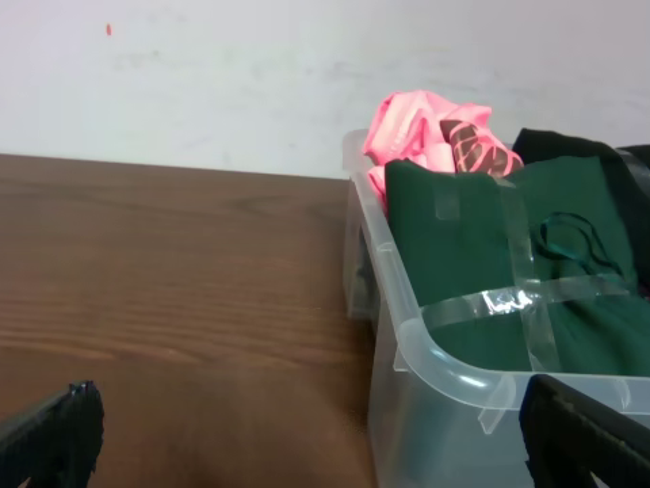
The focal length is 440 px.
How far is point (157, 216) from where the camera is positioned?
482mm

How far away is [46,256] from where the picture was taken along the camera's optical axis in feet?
1.296

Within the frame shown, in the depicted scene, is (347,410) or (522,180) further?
(347,410)

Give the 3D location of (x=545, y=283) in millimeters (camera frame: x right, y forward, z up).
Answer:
(109, 224, -20)

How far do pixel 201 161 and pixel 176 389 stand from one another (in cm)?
38.1

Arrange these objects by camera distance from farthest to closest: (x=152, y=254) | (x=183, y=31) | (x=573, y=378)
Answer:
(x=183, y=31)
(x=152, y=254)
(x=573, y=378)

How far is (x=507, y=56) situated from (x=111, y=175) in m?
0.526

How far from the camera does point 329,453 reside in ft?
0.886

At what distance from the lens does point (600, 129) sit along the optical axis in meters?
0.628

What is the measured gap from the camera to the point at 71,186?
515 mm

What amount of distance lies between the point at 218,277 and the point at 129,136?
11.52 inches

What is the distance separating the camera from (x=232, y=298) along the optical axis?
380 mm

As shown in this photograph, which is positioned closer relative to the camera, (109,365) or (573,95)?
(109,365)

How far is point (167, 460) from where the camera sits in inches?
9.89

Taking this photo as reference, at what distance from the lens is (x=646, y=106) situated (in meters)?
0.616

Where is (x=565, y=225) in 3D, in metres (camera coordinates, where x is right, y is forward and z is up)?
(0.125, 0.235, 0.009)

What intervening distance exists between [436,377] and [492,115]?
531 mm

